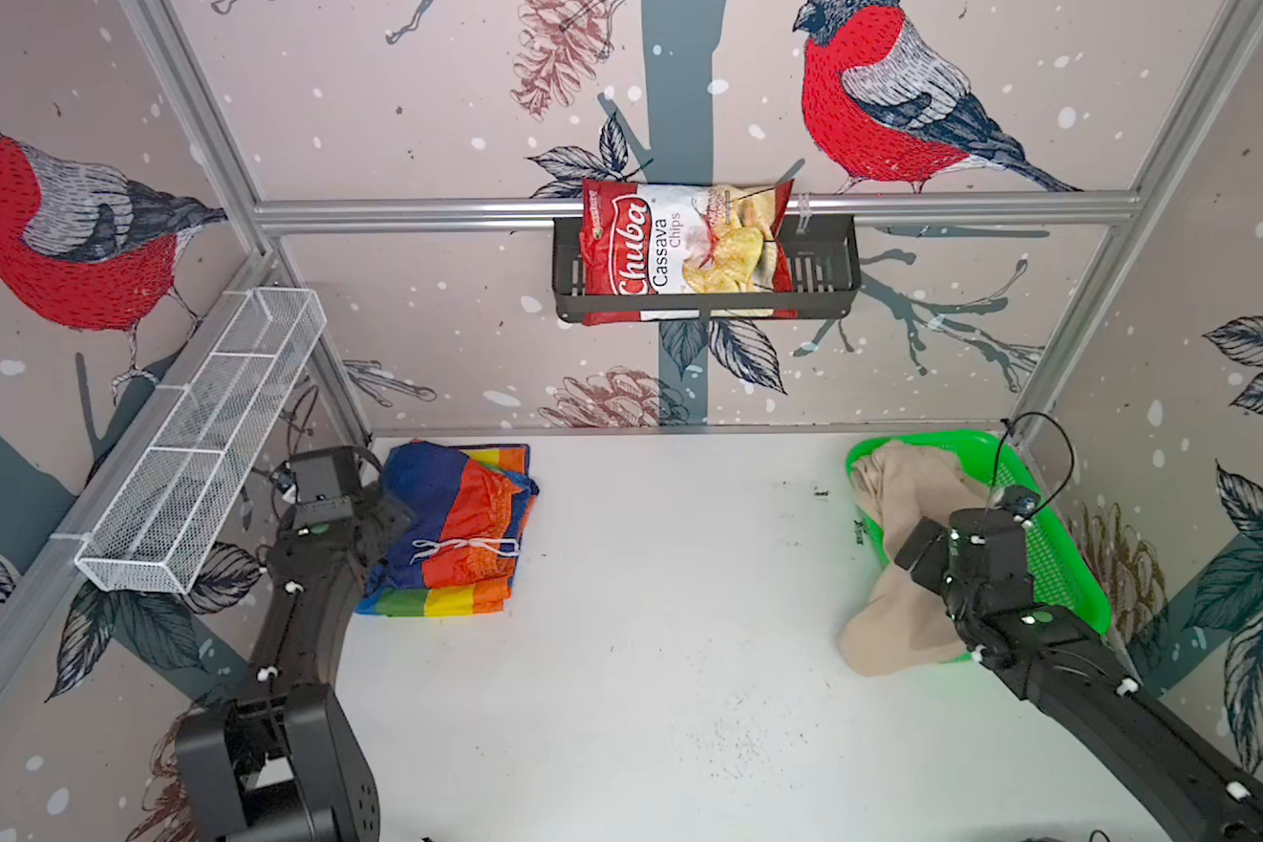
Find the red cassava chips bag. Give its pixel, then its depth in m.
(637, 239), 0.910 m
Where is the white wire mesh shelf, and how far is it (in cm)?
(170, 509), 73.4 cm
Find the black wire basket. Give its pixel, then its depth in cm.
(826, 267), 97.2 cm
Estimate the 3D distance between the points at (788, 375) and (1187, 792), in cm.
87.6
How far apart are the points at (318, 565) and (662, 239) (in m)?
0.584
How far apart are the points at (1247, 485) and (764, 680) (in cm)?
60.9
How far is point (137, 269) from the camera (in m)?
0.779
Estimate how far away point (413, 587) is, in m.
0.997
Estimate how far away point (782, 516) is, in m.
1.124
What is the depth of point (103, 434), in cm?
73.1
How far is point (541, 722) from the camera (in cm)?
89.8
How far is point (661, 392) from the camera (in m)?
1.248
